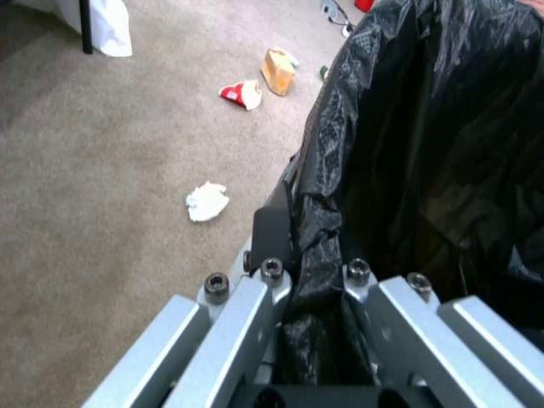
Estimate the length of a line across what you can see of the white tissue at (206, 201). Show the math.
Actual size ~ 7.7 cm
Edge pixels: (199, 187), (215, 216)
Apparent size = sqrt((215 - 199)**2 + (216 - 187)**2) = 33 px
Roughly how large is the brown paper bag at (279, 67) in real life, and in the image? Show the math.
Actual size ~ 15.8 cm
Edge pixels: (271, 90), (284, 54)
Apparent size = sqrt((284 - 271)**2 + (90 - 54)**2) = 38 px
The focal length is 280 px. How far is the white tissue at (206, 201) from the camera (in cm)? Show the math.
Distance = focal length * actual size / apparent size = 280 * 7.7 / 33 = 65.3 cm
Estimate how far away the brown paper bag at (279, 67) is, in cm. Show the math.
Distance = focal length * actual size / apparent size = 280 * 15.8 / 38 = 116.4 cm
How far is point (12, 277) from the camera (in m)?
0.45
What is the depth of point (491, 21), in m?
0.14
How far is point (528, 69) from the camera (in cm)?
15.2
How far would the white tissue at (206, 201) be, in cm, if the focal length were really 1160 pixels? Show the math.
Distance = focal length * actual size / apparent size = 1160 * 7.7 / 33 = 270.7 cm
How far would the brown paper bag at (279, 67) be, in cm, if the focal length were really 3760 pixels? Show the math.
Distance = focal length * actual size / apparent size = 3760 * 15.8 / 38 = 1563.4 cm
